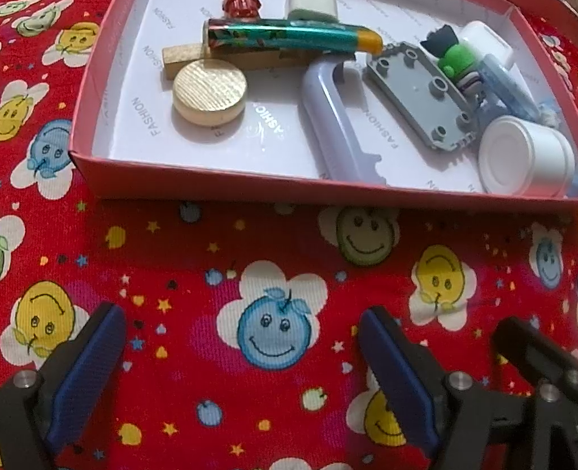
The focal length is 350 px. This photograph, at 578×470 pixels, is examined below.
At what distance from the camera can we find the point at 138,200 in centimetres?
12.2

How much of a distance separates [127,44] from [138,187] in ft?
0.273

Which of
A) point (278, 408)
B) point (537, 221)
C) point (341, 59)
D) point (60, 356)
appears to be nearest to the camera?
point (60, 356)

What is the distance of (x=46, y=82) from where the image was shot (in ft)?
0.422

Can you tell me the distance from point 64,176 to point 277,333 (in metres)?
0.105

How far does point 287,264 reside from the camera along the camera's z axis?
126 millimetres

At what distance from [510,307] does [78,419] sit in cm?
17.7

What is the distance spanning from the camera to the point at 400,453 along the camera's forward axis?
0.367ft

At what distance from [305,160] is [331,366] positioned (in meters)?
0.081

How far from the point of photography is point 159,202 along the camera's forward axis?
0.406ft

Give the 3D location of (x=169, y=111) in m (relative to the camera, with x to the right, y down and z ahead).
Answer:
(-0.050, -0.052, 0.133)

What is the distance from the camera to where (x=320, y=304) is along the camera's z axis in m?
0.124

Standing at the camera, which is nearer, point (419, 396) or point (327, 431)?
point (419, 396)

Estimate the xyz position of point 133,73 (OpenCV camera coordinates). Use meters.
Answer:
(-0.071, -0.075, 0.136)

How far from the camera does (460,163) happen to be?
15.7cm

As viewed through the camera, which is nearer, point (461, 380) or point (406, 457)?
point (461, 380)

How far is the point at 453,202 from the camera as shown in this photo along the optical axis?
122mm

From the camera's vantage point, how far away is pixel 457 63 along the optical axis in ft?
0.528

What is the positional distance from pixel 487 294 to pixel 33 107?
23.1 centimetres

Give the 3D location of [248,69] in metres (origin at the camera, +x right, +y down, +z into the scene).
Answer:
(-0.017, -0.076, 0.147)

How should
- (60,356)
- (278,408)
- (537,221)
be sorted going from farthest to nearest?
(537,221), (278,408), (60,356)

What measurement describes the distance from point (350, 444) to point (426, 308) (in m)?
0.060

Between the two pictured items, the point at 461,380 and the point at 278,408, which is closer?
the point at 461,380
